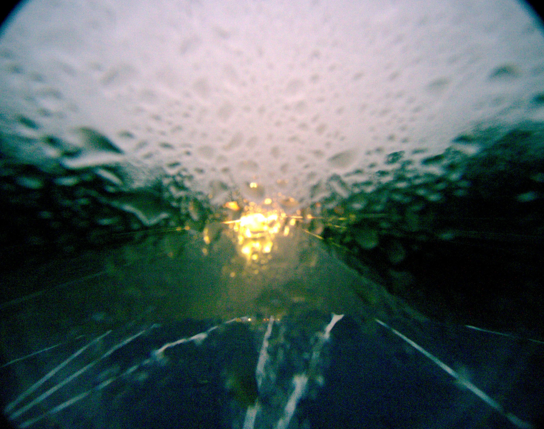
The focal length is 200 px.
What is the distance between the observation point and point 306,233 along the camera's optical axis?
17.1 meters

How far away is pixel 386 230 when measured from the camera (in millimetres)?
7400

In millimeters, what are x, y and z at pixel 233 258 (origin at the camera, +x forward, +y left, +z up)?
(7979, 1561, -1803)

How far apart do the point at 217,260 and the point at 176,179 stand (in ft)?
185

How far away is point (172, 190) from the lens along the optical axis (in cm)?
5061

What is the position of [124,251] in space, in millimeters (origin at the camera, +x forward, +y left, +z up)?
(10566, 7961, -2002)

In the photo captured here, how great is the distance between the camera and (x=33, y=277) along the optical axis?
6.19 m

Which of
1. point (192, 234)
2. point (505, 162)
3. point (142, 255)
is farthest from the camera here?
point (505, 162)

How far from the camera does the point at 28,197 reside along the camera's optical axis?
22.9 metres

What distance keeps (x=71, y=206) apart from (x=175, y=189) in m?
32.4

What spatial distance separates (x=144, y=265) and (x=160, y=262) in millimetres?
543

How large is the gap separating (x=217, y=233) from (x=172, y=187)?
40545 millimetres

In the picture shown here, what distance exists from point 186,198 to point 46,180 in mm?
39842

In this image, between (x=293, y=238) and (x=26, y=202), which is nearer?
(x=293, y=238)

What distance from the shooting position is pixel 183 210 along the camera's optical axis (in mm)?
52349

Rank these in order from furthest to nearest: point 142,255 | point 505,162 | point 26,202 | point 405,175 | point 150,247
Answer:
point 405,175 > point 505,162 > point 26,202 > point 150,247 > point 142,255

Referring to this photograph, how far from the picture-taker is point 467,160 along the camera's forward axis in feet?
114

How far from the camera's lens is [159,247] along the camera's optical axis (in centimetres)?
1161

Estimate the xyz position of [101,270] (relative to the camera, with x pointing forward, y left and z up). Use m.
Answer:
(6.80, 5.92, -1.96)

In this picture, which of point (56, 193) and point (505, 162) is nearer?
point (56, 193)

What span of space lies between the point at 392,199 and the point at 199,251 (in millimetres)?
53051

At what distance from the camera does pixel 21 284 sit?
5456 millimetres

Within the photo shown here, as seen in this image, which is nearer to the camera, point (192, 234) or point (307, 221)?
point (192, 234)
